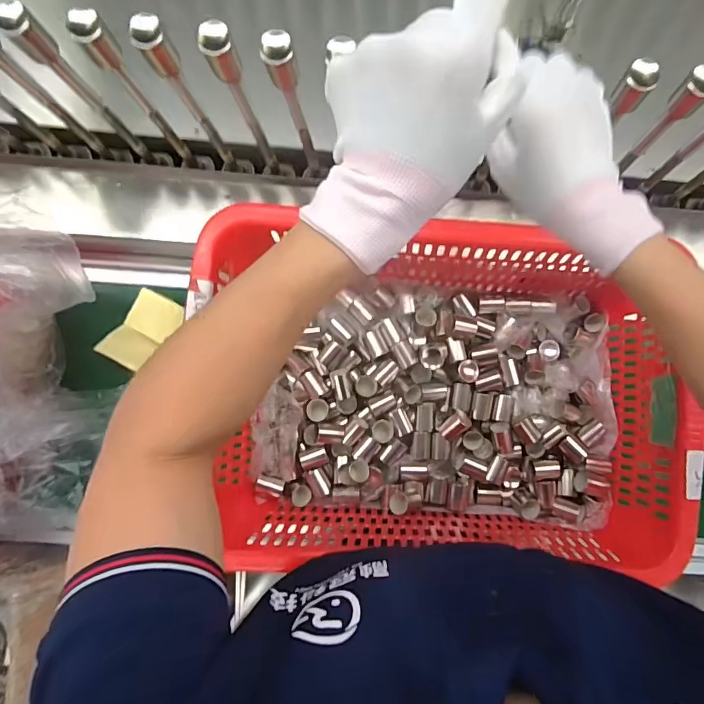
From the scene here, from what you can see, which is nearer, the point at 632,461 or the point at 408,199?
the point at 408,199

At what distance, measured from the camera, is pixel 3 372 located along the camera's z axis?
52.5cm

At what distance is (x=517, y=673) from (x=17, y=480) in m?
0.566

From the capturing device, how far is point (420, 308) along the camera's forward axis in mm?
575

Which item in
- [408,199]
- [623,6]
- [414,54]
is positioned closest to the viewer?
[414,54]

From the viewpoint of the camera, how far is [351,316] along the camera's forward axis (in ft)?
1.956

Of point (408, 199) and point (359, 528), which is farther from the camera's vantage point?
point (359, 528)

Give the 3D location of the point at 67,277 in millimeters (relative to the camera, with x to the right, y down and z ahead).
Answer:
(-308, -79, 560)

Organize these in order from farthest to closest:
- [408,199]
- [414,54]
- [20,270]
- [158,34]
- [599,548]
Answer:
1. [20,270]
2. [599,548]
3. [158,34]
4. [408,199]
5. [414,54]

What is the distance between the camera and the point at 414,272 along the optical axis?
0.566m

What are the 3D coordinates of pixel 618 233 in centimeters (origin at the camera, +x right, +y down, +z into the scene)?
(19.0, -8.3, 30.9)

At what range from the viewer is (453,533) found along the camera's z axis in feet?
1.599

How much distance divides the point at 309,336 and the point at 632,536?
1.471ft

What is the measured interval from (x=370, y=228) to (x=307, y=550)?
0.335 m

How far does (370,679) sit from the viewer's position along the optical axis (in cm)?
21.0

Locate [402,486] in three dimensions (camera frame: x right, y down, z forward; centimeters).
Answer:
(6.9, 17.2, 56.8)

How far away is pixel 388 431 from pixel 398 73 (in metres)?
0.425

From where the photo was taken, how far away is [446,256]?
50.2cm

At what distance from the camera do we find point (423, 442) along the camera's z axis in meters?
0.566

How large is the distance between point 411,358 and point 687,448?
0.319 m

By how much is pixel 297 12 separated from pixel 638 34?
555 mm

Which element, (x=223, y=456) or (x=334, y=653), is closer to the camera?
(x=334, y=653)

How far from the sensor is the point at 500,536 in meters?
0.482
